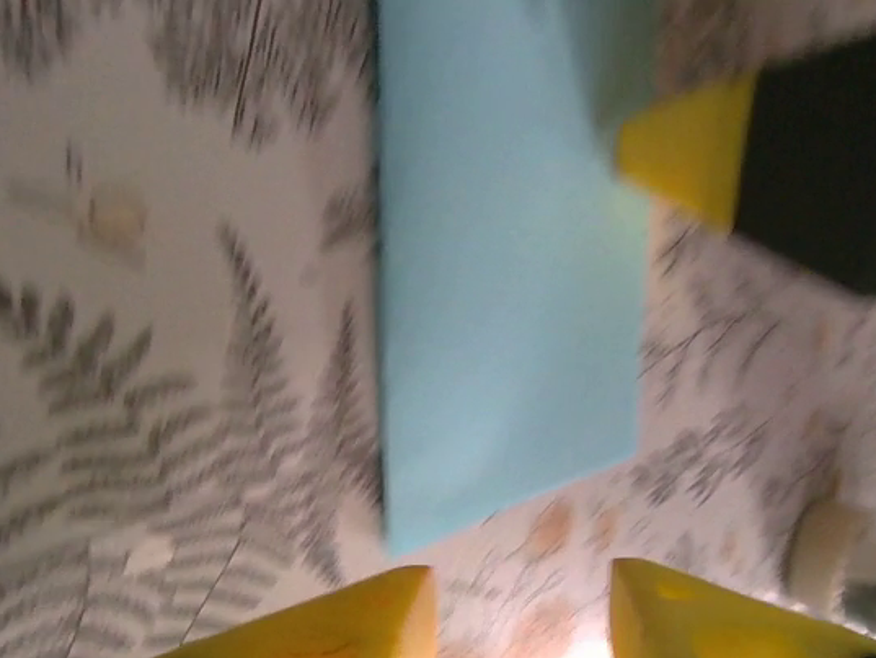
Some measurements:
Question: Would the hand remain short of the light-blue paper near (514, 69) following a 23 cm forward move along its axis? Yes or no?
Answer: no

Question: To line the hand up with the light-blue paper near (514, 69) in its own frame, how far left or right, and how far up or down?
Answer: left: 0.1 cm, up: 6.8 cm

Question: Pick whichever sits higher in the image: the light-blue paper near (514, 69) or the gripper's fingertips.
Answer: the light-blue paper near (514, 69)

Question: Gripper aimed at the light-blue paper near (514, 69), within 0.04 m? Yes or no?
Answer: no

